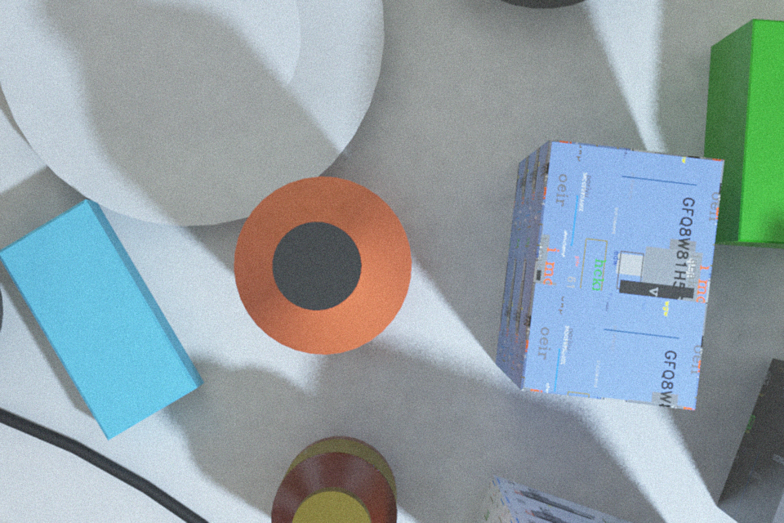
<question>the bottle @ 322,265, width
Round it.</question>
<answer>around 6 centimetres</answer>
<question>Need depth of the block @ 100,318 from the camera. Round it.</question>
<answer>around 76 centimetres</answer>
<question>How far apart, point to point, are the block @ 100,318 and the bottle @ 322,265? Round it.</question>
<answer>around 18 centimetres</answer>
